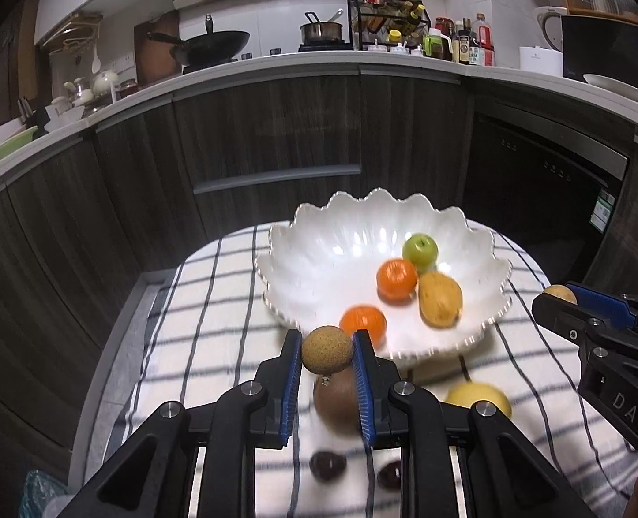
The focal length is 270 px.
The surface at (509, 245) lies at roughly 38.3 centimeters from the camera.
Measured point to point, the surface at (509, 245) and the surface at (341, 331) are 42.0 centimeters apart.
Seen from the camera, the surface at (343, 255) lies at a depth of 37.8 centimeters.
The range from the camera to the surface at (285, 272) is 31.7 centimeters.
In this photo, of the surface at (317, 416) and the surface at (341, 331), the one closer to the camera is the surface at (341, 331).
